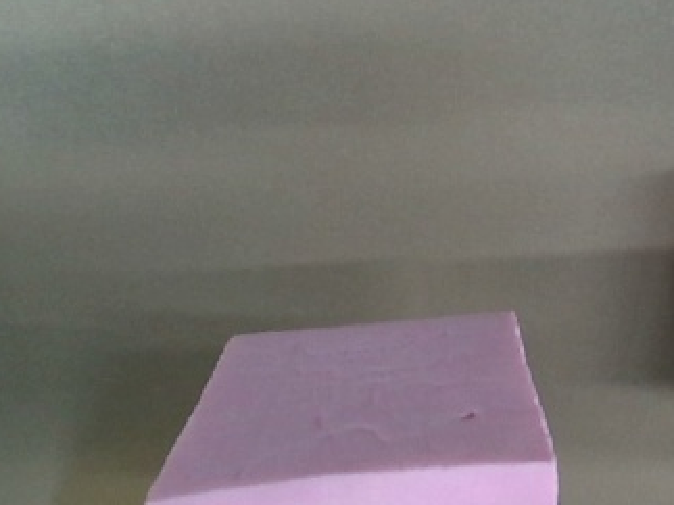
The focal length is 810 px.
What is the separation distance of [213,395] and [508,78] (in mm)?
122

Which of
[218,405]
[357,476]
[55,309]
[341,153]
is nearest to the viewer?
[357,476]

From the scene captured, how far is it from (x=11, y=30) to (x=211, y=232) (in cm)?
8.1

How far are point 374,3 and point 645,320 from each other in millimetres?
121

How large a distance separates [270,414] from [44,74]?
0.498ft

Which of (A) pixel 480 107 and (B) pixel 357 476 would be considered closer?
(B) pixel 357 476

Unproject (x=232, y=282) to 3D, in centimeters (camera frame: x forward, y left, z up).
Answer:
(25.5, 3.1, -0.9)

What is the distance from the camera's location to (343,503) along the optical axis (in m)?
0.118

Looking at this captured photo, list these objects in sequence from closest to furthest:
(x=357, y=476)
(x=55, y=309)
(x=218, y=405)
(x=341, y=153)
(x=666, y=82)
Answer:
(x=357, y=476) → (x=218, y=405) → (x=666, y=82) → (x=341, y=153) → (x=55, y=309)

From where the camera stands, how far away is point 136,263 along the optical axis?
259mm

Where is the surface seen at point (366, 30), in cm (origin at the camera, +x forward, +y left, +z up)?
(22.4, -0.8, 6.2)

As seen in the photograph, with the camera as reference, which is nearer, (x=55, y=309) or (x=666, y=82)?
(x=666, y=82)

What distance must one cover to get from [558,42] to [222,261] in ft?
0.389

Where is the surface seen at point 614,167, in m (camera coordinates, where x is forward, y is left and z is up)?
(0.221, -0.078, 0.024)

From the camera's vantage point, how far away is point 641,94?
0.700 ft

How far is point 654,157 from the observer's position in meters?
0.218

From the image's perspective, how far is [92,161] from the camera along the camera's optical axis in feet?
0.825

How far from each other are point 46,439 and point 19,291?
0.174ft

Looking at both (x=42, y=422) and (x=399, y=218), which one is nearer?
(x=399, y=218)

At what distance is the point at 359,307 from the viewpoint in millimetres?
249

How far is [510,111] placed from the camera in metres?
0.222

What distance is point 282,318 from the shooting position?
0.255 metres

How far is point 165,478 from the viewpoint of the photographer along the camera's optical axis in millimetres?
128
